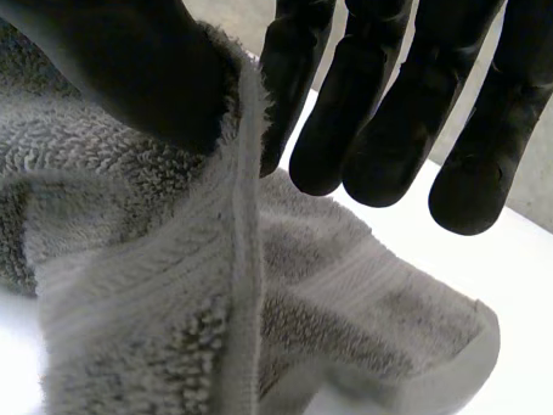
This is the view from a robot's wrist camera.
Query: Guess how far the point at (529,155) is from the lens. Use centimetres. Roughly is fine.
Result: 61 centimetres
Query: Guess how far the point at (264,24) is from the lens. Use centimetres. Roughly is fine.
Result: 74 centimetres
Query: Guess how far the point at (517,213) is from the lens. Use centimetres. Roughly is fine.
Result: 62 centimetres
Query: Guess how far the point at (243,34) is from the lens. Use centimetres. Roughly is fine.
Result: 76 centimetres
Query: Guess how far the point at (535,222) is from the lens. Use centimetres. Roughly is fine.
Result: 63 centimetres
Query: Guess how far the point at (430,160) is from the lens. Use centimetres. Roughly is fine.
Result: 67 centimetres
